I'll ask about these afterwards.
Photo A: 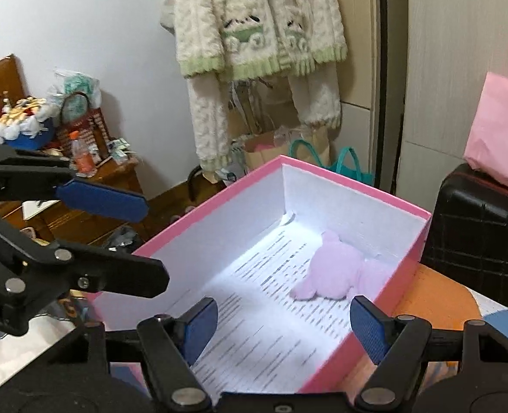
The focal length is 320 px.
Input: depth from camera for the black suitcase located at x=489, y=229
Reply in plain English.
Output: The black suitcase located at x=489, y=229 has a depth from the camera of 0.652 m.
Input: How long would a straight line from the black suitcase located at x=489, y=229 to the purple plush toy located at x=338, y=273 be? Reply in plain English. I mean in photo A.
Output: The 3D distance between the black suitcase located at x=489, y=229 and the purple plush toy located at x=338, y=273 comes to 0.584 m.
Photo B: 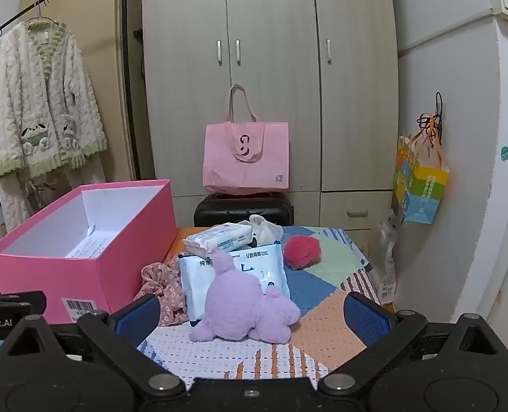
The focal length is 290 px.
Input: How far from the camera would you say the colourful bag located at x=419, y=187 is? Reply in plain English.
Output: In camera coordinates, the colourful bag located at x=419, y=187 has a depth of 0.798 m.
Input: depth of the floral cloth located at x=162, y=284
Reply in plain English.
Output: The depth at the floral cloth located at x=162, y=284 is 0.355 m.
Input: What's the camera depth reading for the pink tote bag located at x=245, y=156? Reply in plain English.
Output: From the lens, the pink tote bag located at x=245, y=156 is about 1.081 m away.
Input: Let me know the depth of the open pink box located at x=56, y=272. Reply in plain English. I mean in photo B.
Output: The distance from the camera to the open pink box located at x=56, y=272 comes out to 0.265 m.
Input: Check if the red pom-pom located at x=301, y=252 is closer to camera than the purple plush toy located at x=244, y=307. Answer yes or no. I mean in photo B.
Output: No
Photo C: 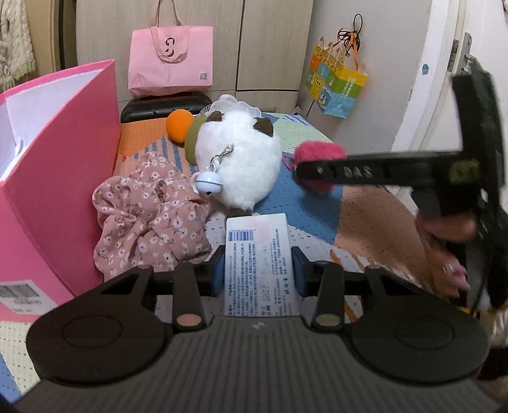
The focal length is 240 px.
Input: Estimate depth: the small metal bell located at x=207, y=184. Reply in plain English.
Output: Along the camera's viewing axis, the small metal bell located at x=207, y=184 is 0.162 m out.
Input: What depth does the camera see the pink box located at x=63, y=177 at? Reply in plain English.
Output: The distance from the camera to the pink box located at x=63, y=177 is 0.098 m.
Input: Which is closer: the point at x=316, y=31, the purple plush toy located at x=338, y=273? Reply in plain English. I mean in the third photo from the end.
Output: Depth-wise, of the point at x=316, y=31 and the purple plush toy located at x=338, y=273, the nearer is the purple plush toy located at x=338, y=273.
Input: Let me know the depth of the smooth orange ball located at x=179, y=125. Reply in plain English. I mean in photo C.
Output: Looking through the camera, the smooth orange ball located at x=179, y=125 is about 0.275 m away.
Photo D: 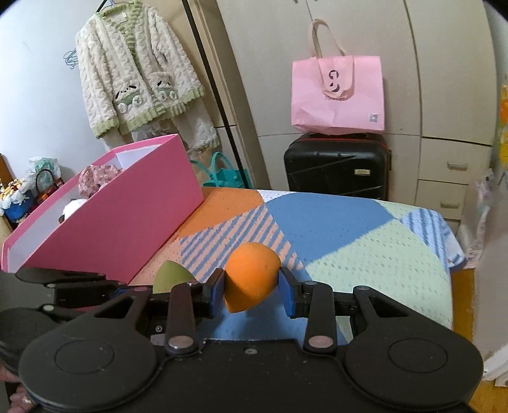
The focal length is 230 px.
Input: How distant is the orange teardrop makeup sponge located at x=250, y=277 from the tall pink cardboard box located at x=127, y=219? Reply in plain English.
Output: Measured in 3D, the distance from the tall pink cardboard box located at x=127, y=219 to the orange teardrop makeup sponge located at x=250, y=277 is 0.176 m.
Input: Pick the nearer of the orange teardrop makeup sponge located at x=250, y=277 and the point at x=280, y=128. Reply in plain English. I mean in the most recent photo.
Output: Comparing how far the orange teardrop makeup sponge located at x=250, y=277 and the point at x=280, y=128 are from the camera, the nearer is the orange teardrop makeup sponge located at x=250, y=277.
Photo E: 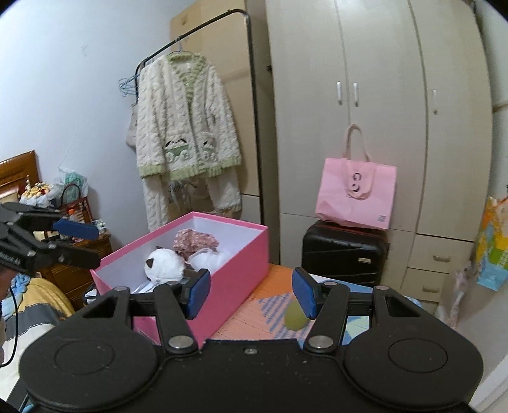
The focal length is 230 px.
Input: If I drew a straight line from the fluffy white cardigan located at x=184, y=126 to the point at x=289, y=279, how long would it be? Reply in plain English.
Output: The distance from the fluffy white cardigan located at x=184, y=126 to the point at x=289, y=279 is 0.884 m.
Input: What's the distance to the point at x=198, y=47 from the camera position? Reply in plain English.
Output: The camera sees the point at x=198, y=47 at a depth of 1.228 m.
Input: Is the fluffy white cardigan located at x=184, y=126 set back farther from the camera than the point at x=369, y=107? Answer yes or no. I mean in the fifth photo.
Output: Yes
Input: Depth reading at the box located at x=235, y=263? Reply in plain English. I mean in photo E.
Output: The box located at x=235, y=263 has a depth from the camera of 0.372 m.
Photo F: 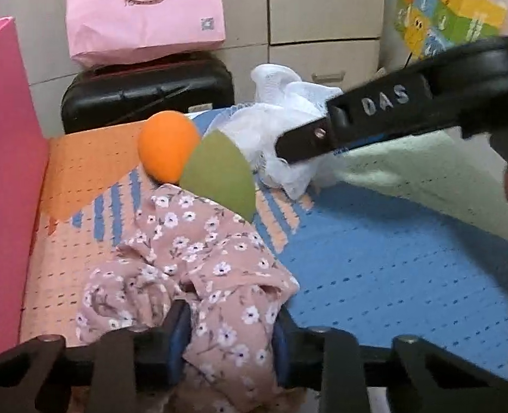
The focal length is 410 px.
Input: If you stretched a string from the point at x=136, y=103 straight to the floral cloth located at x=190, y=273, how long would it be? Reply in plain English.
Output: The 3D distance between the point at x=136, y=103 and the floral cloth located at x=190, y=273 comes to 0.668 m.
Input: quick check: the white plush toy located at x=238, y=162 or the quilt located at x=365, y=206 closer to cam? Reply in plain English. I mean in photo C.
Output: In the comparison between the white plush toy located at x=238, y=162 and the quilt located at x=365, y=206, the closer to the camera is the white plush toy.
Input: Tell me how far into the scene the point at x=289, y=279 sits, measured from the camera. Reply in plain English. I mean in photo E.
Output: The image puts the point at x=289, y=279 at a depth of 0.474 m.
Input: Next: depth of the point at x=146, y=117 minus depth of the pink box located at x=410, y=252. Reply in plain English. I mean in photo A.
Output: How much farther the point at x=146, y=117 is than the pink box located at x=410, y=252 from the camera: 1.163 m.
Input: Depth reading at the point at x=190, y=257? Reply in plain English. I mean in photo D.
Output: The image puts the point at x=190, y=257 at a depth of 0.262 m.
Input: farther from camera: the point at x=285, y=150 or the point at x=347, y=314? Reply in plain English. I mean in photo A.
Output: Of the point at x=285, y=150 and the point at x=347, y=314, the one with the larger depth is the point at x=285, y=150.
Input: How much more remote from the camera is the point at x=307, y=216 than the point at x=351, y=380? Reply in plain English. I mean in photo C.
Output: The additional distance from the camera to the point at x=307, y=216, beyond the point at x=351, y=380, is 0.179 m.
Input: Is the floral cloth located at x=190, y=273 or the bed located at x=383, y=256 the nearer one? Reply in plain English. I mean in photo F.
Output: Of the floral cloth located at x=190, y=273 and the bed located at x=383, y=256, the lower depth value goes to the floral cloth.
